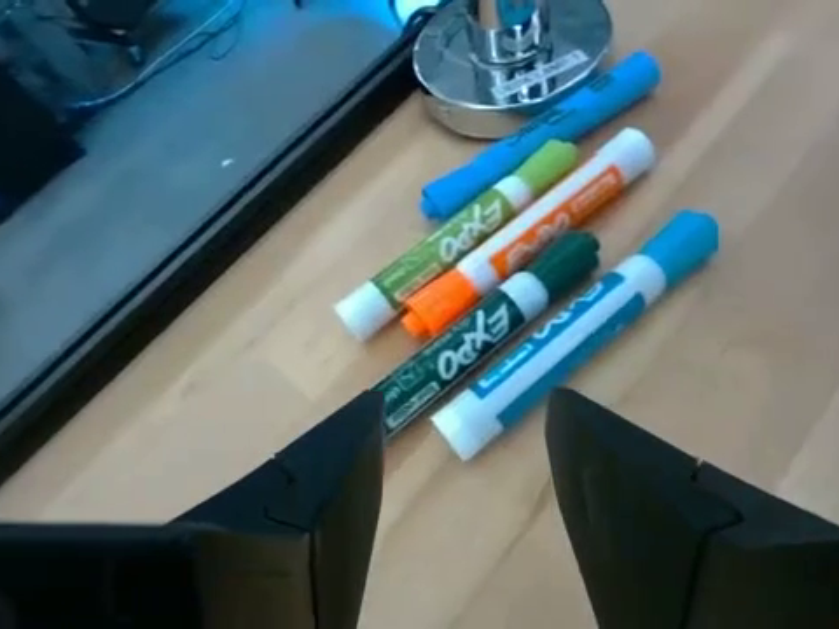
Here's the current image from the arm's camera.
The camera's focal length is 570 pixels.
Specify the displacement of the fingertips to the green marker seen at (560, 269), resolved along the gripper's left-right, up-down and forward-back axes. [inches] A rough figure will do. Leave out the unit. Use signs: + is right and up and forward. [+2, +0, +4]
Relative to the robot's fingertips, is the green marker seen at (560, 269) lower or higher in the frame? higher
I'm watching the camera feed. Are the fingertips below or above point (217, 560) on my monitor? above
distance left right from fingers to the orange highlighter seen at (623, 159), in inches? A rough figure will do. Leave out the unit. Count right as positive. +3
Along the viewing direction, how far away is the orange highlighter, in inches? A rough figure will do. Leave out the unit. 9
